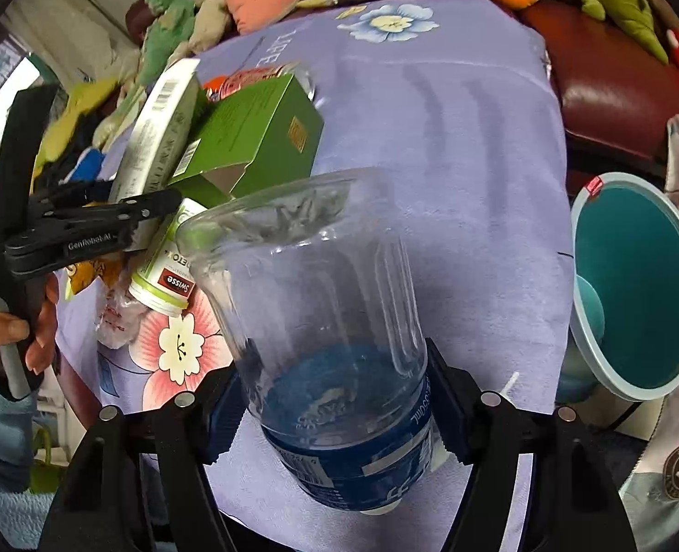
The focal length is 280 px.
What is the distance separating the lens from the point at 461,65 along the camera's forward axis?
200 millimetres

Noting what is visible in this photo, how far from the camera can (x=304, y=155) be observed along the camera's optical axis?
0.20 metres

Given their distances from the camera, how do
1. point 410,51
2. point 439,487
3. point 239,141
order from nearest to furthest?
point 439,487 < point 239,141 < point 410,51

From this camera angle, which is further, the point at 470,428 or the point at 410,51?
the point at 410,51

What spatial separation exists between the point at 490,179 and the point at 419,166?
51 mm

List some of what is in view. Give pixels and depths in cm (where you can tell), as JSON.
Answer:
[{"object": "purple flowered tablecloth", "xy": [458, 138], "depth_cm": 17.7}, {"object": "clear plastic bottle", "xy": [316, 298]}, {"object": "white-and-green Swisse jar", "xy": [169, 271], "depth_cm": 18.6}, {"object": "teal trash bin", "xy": [637, 289]}]

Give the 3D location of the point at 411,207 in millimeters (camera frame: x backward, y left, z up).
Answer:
(-175, -46, 44)

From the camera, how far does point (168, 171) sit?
0.18 meters

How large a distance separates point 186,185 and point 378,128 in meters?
0.16

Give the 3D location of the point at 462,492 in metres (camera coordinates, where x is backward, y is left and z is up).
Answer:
(-0.114, -0.070, -0.123)

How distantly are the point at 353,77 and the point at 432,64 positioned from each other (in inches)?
3.25

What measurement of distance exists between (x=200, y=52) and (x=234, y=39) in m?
0.29

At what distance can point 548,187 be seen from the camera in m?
0.15

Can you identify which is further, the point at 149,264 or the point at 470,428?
the point at 149,264

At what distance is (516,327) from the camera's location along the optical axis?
13.4 centimetres

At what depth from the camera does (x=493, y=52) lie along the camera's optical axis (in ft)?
0.64

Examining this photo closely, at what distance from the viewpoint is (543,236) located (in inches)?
5.54

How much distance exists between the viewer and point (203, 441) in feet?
0.21
